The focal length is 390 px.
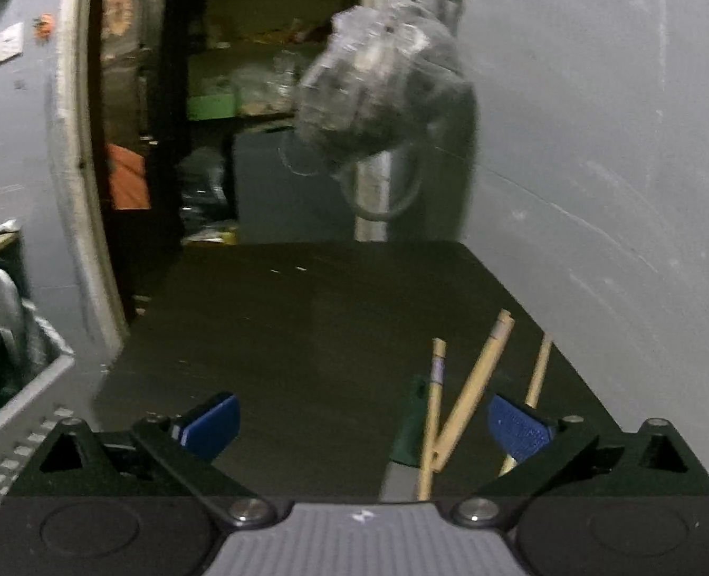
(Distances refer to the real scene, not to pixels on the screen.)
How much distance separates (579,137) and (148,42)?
5.384ft

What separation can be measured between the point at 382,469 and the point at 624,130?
1.142 ft

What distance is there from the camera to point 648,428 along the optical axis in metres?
0.072

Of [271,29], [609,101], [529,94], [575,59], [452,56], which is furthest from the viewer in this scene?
[271,29]

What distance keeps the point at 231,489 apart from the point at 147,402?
0.986 ft

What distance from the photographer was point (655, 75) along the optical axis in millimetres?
211

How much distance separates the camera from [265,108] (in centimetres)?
186.9

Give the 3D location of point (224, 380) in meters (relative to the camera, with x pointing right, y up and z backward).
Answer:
(-0.119, -0.084, -0.339)

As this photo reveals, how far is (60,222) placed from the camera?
2.545ft

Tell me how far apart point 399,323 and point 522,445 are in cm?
33.5

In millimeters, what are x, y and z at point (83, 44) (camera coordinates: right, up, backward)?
(-657, 595, -635)

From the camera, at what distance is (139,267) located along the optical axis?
167.2 cm

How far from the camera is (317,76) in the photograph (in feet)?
1.660

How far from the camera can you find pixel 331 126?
1.753 feet

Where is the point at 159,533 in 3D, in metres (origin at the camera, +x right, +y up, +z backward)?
(-0.029, -0.035, -0.044)

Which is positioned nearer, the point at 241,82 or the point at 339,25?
the point at 339,25

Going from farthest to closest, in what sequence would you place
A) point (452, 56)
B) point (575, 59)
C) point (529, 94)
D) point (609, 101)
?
point (452, 56), point (529, 94), point (575, 59), point (609, 101)

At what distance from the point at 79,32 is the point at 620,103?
105.8cm

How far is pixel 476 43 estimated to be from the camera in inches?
20.85

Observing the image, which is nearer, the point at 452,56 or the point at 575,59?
the point at 575,59

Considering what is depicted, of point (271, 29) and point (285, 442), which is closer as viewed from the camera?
point (285, 442)

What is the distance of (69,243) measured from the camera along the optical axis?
0.803m

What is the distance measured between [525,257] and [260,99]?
1825mm
